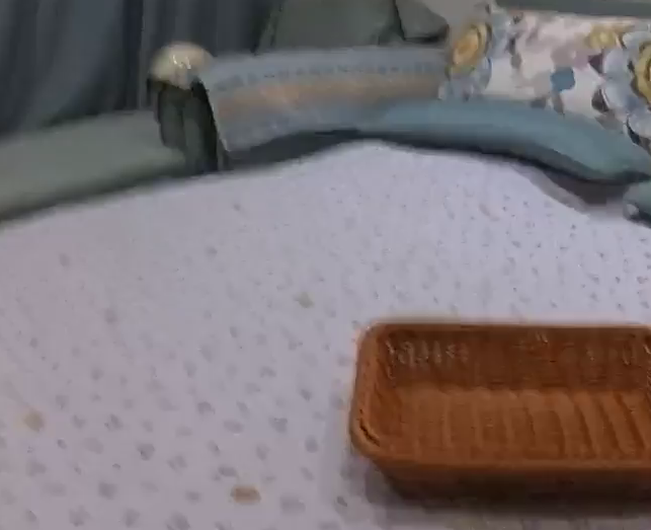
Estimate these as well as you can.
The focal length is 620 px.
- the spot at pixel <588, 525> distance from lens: 386 mm
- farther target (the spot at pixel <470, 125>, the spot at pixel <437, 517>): the spot at pixel <470, 125>
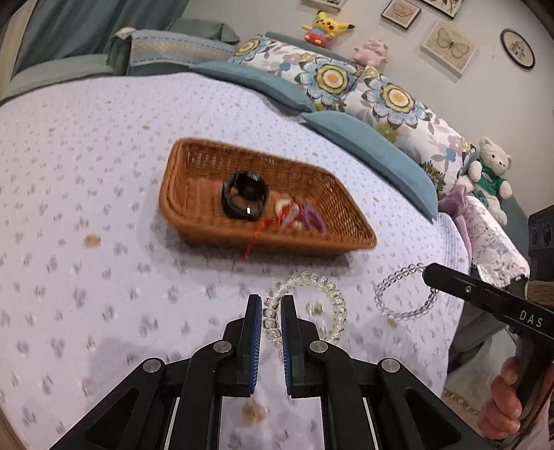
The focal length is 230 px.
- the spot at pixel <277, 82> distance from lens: 828 mm
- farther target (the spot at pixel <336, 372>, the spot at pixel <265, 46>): the spot at pixel <265, 46>
